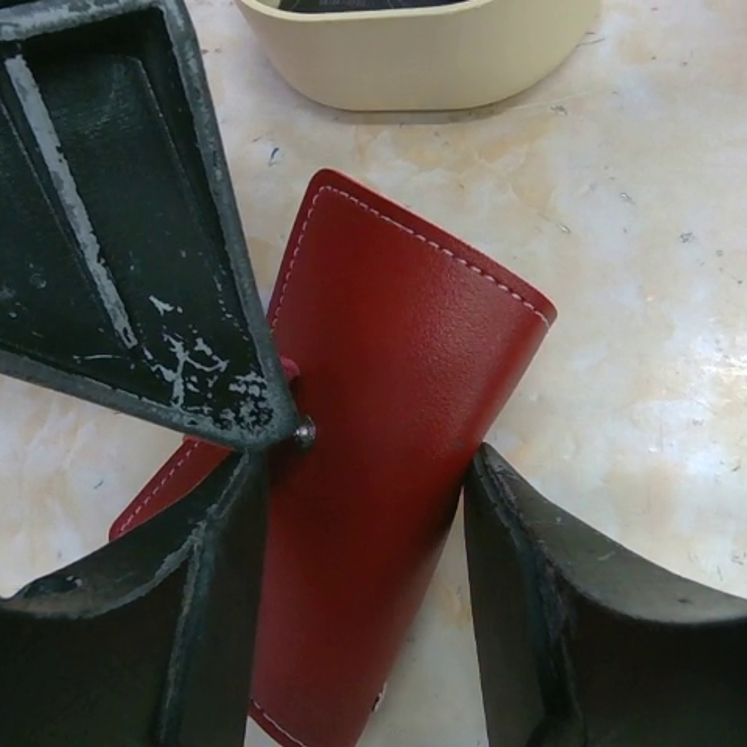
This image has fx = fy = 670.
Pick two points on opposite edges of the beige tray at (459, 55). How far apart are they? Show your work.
Physical size ≈ 8.2 cm
Opposite edges: (266, 55), (567, 55)
Apparent size = 567 - 266 = 301 px
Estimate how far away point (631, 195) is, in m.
0.174
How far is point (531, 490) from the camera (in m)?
0.115
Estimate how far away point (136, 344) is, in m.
0.108
